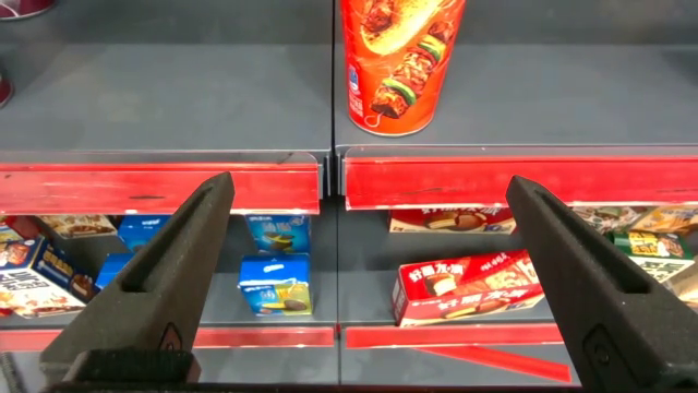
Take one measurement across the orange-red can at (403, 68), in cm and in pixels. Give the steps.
Real span: about 6.4 cm
Edges: (347, 68), (446, 68)
Span in the image = 446 - 347 = 99 px
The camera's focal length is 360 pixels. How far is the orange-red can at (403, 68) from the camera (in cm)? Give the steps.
Depth = focal length * real span / span in the image = 360 * 6.4 / 99 = 23.3 cm
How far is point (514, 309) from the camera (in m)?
0.55
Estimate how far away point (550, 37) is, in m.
0.33
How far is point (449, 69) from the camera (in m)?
0.30
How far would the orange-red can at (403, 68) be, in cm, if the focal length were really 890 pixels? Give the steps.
Depth = focal length * real span / span in the image = 890 * 6.4 / 99 = 57.5 cm
